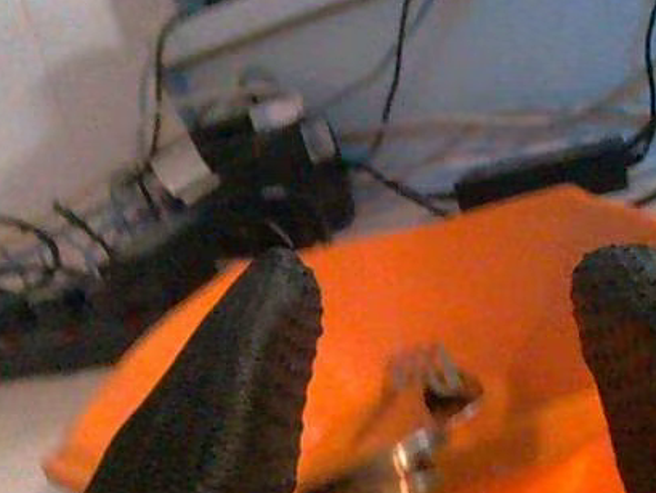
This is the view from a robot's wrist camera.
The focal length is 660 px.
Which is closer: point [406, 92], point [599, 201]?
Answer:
The closer one is point [599, 201].
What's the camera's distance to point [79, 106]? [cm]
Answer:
Maybe 65.4 cm.
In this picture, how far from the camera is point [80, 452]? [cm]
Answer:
It's roughly 17.6 cm from the lens.
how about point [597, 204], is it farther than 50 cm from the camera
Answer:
nope
